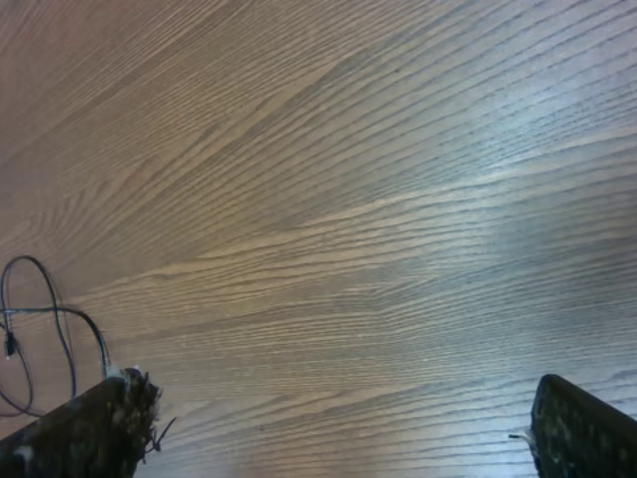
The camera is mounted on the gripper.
Input: Using depth, how far is the spot at pixel <421, 339> from the spot at pixel <506, 153>?
Output: Looks like 167mm.
Input: Which is closer to the camera if you compare the spot at pixel <506, 153> and the spot at pixel <421, 339>?
Output: That would be the spot at pixel <506, 153>.
Input: Seen from the camera, which is farther off, the spot at pixel <287, 229> or the spot at pixel <33, 314>?
Output: That's the spot at pixel <33, 314>.
Input: how far the spot at pixel <33, 314> from the spot at pixel <275, 368>
Output: My estimate is 439mm.
